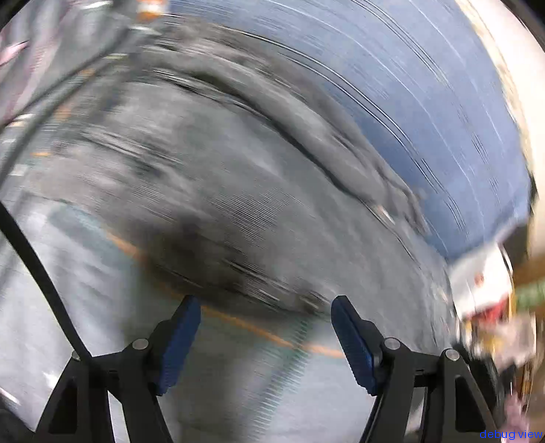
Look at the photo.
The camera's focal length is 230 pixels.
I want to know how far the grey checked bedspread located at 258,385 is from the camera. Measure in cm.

approx. 14.0 centimeters

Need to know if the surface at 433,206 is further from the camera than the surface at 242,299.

yes

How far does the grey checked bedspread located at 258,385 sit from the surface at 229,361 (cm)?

approx. 3.3 centimeters

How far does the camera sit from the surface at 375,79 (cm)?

approx. 34.8 centimeters

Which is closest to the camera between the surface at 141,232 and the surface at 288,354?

the surface at 141,232

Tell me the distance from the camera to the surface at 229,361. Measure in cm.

approx. 13.5 centimeters

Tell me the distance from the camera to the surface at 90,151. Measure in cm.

approx. 12.6 centimeters

